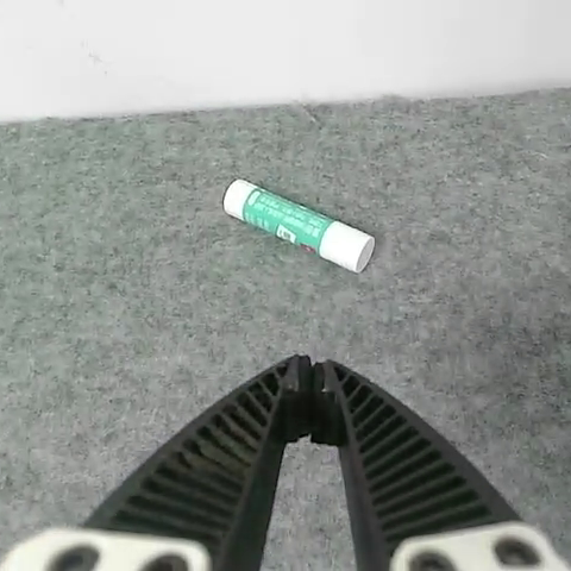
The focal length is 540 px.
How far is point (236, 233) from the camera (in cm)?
30.2
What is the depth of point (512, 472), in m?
0.227
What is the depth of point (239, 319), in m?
0.280
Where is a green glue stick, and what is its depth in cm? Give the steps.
Pixel: (300, 226)
Edges: (225, 194), (370, 257)
Size in pixels = √((370 - 225)² + (257 - 194)²) = 158 px
Real size ≈ 8.8 cm
Depth = focal length · real size / size in pixels = 540 · 8.8 / 158 = 30.1 cm
